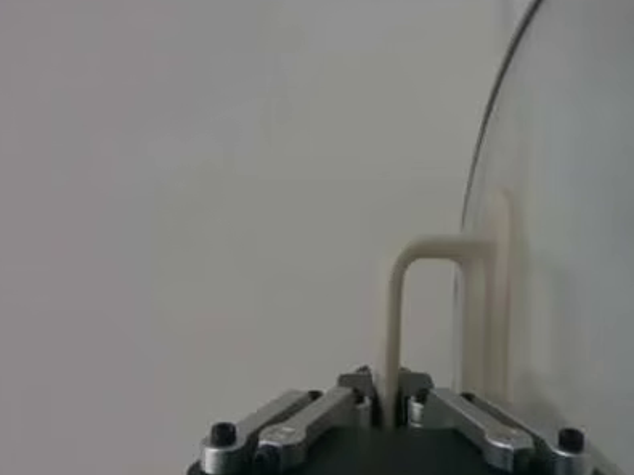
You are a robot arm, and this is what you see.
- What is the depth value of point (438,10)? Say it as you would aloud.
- Five hundred forty-two millimetres.
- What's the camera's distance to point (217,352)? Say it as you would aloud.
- Five hundred ninety-seven millimetres.
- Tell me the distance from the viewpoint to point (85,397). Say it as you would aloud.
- Six hundred seventeen millimetres.
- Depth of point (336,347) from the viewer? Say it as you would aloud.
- Five hundred eighty-five millimetres.
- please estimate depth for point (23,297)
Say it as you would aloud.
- Six hundred eleven millimetres.
